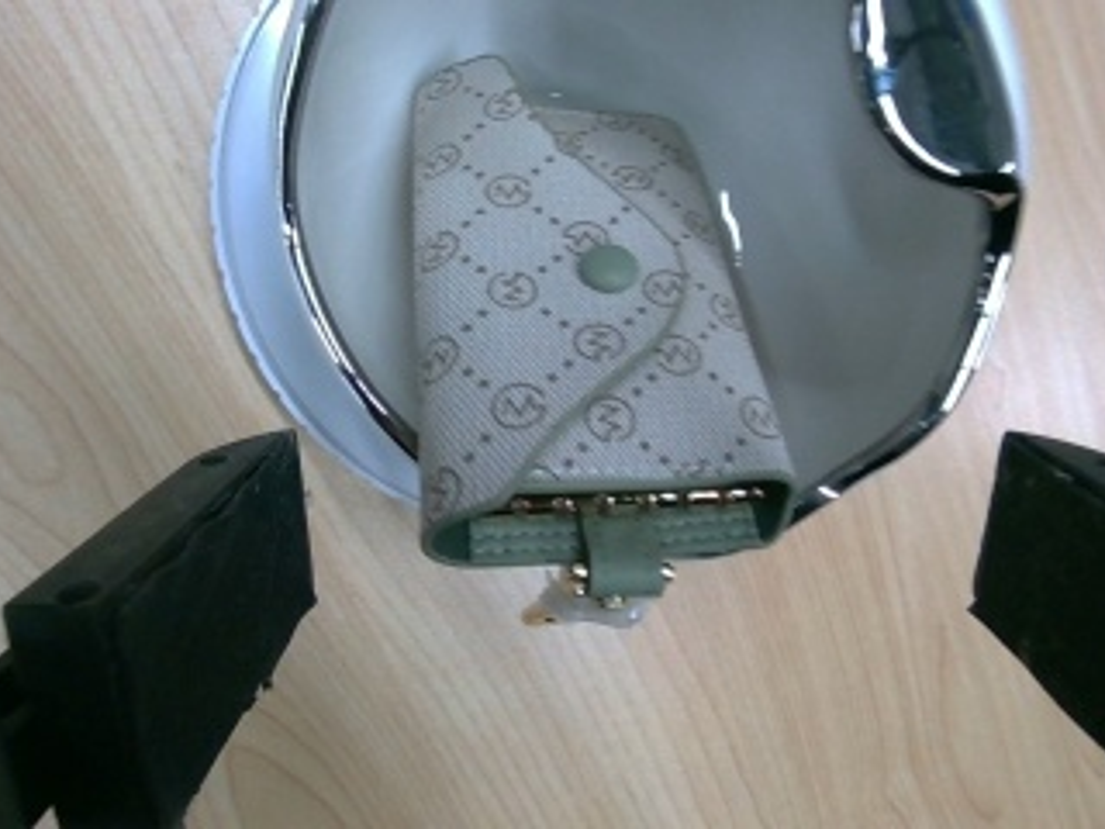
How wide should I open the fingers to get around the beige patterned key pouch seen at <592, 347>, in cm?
~5.9 cm
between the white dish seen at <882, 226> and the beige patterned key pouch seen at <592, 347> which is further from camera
the white dish
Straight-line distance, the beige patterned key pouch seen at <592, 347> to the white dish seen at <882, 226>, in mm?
~68 mm
